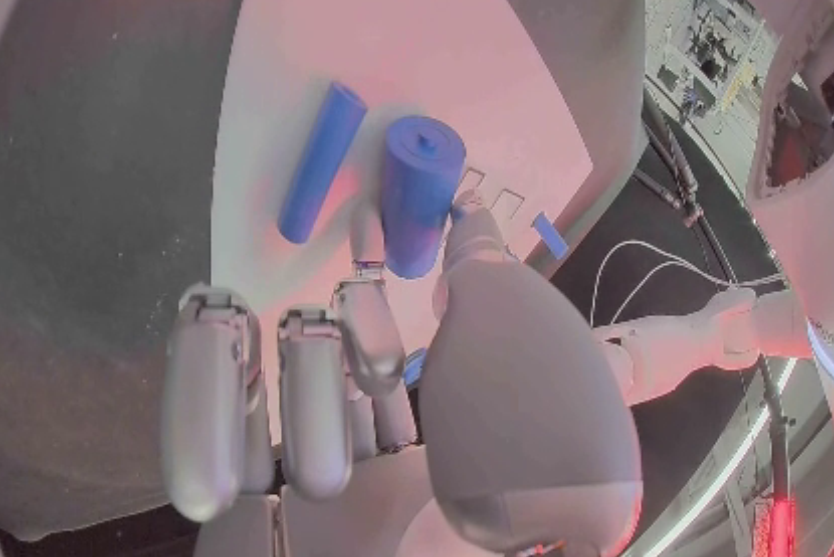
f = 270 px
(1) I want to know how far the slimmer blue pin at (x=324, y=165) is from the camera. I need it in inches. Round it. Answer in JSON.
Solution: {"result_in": 3}
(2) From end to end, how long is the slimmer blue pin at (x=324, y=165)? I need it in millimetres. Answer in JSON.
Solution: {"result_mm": 50}
